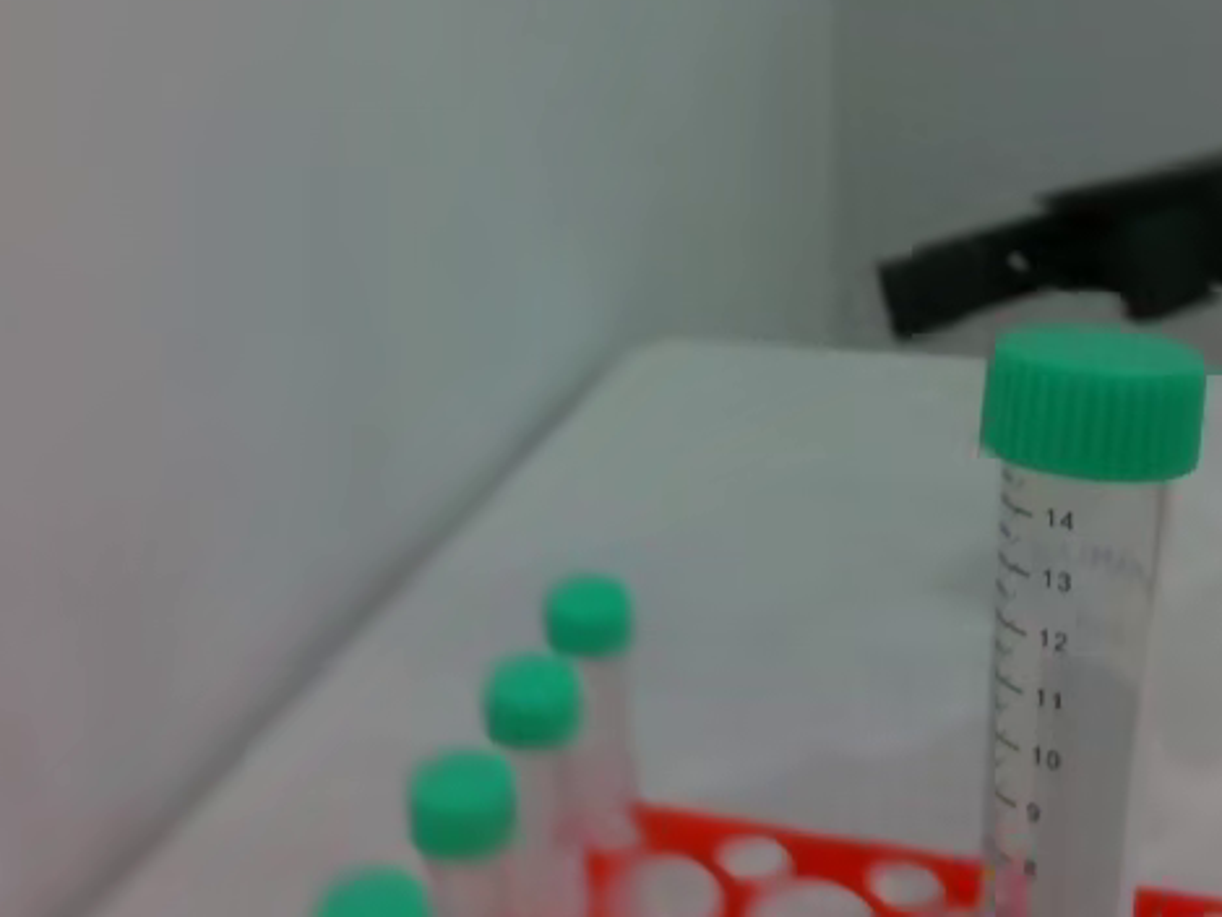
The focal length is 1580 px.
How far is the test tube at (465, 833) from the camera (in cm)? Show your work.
Physical size ~ 1.8 cm
Edges: (412, 833), (514, 833)
Size in the image = 514 - 412 = 102 px
Depth = focal length * physical size / size in the image = 1580 * 1.8 / 102 = 27.9 cm
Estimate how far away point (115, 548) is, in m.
0.453
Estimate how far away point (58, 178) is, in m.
0.417
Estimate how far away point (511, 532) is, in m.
0.627
